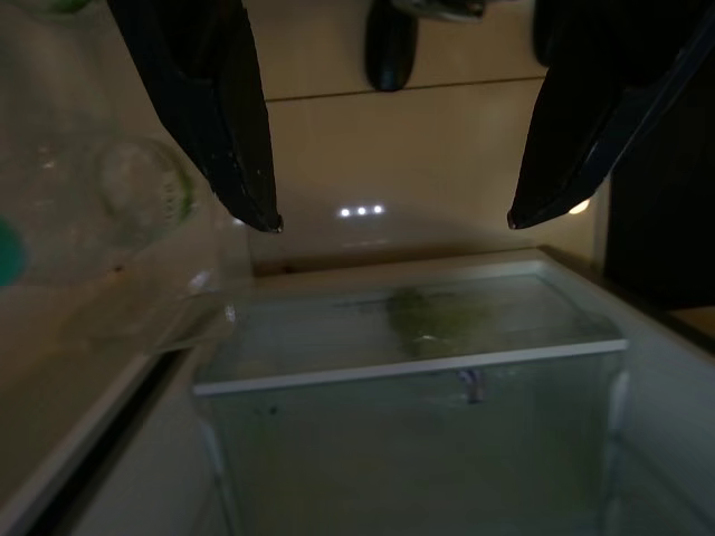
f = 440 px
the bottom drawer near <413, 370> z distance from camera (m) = 0.44
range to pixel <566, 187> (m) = 0.08
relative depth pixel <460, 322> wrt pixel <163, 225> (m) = 0.25
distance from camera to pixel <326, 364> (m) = 0.45
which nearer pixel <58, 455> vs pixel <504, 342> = pixel <58, 455>
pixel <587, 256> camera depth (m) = 0.72
